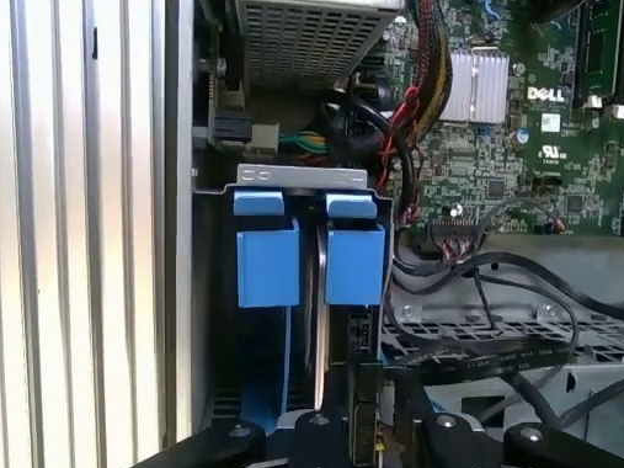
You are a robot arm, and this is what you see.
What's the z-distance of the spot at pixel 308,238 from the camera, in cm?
17.8 cm

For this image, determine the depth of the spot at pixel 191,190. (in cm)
15.1 cm

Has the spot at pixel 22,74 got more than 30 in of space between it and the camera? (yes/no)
No

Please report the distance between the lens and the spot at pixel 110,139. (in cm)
30.6 cm

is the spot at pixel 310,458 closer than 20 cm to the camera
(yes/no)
Yes

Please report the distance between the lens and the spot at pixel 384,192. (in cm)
26.8 cm

